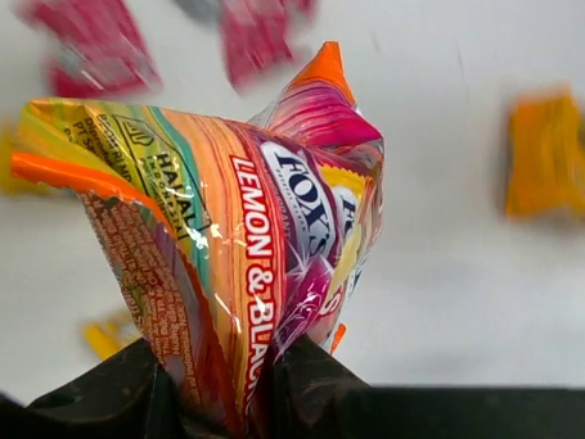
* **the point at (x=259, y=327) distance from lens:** 8.9 cm.
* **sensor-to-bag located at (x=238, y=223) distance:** 8.9 cm.
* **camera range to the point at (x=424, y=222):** 53.9 cm.
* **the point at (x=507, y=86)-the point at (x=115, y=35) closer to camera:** The point at (x=115, y=35).
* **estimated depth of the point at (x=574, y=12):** 65.7 cm.
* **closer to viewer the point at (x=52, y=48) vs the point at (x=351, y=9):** The point at (x=52, y=48).
